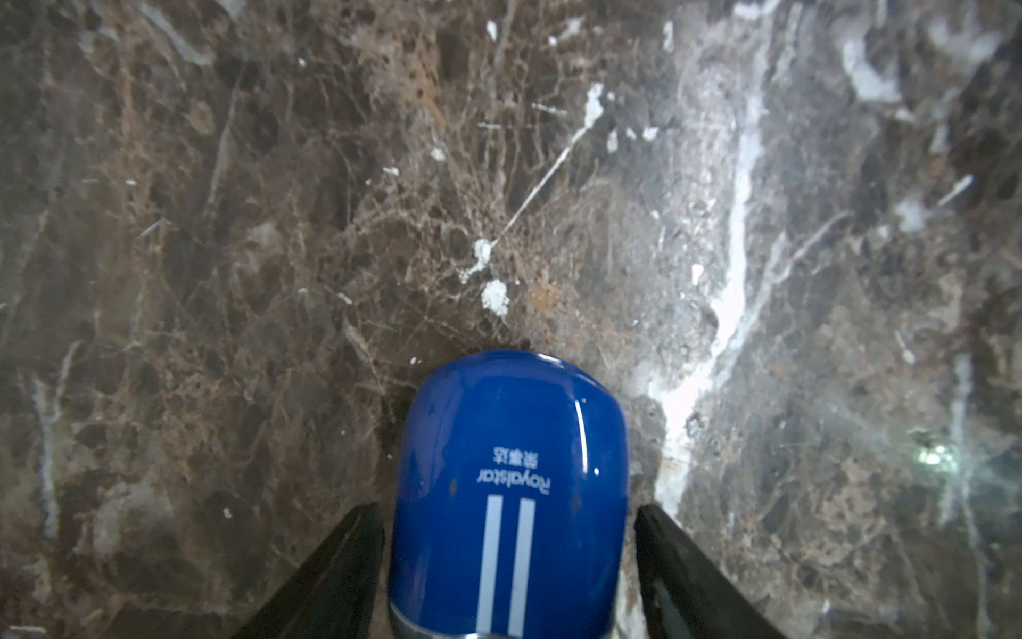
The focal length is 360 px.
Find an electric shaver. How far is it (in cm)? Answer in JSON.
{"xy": [509, 442], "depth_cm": 7.3}
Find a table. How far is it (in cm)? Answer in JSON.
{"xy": [221, 221], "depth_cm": 10.5}
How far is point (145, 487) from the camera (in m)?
0.112
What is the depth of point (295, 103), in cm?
10.1
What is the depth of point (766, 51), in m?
0.097
